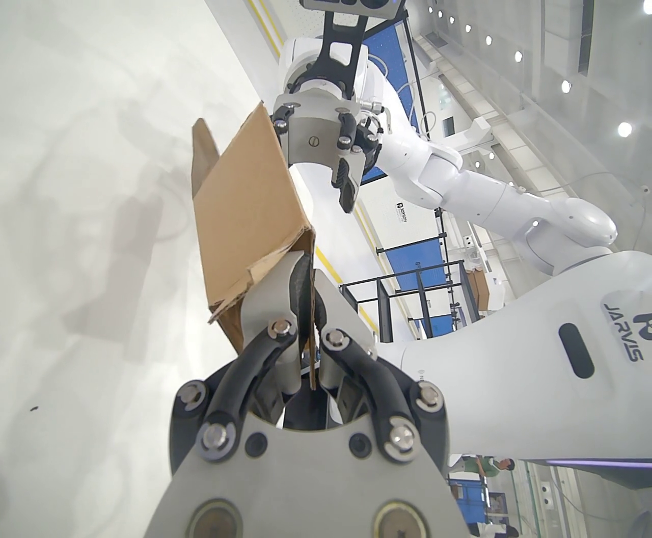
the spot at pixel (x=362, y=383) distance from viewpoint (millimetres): 74
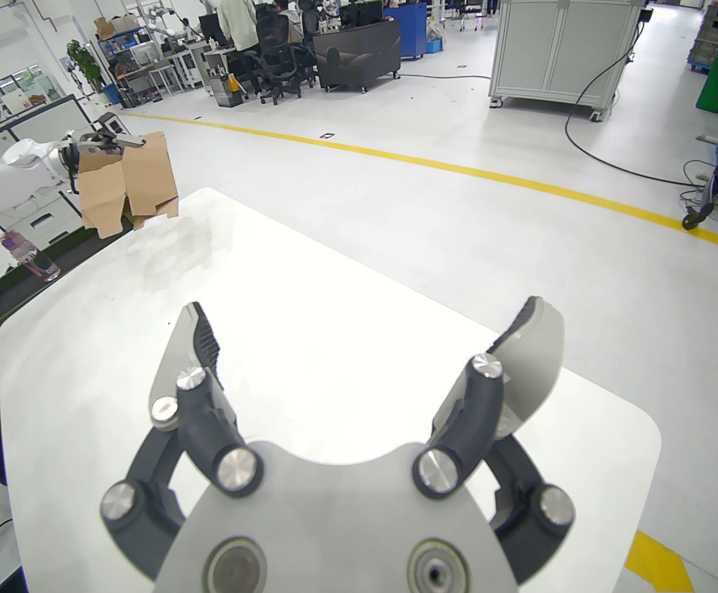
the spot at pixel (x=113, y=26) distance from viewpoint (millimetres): 2470
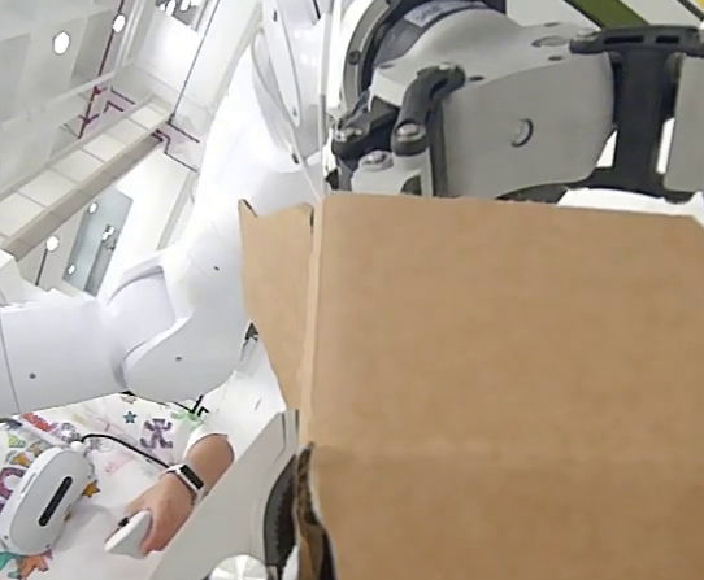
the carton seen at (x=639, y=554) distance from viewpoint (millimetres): 64
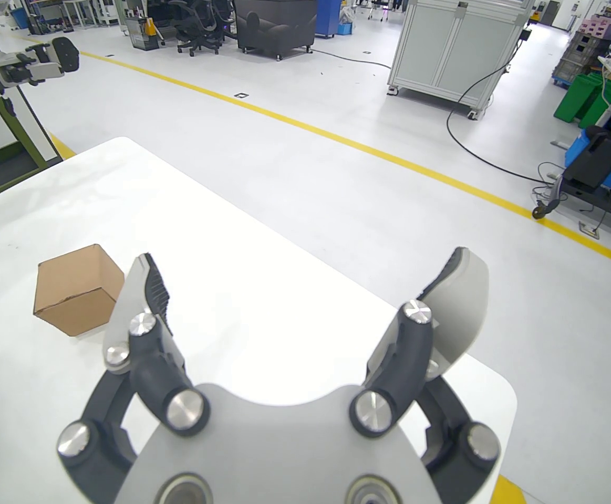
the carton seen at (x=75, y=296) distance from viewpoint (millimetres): 293
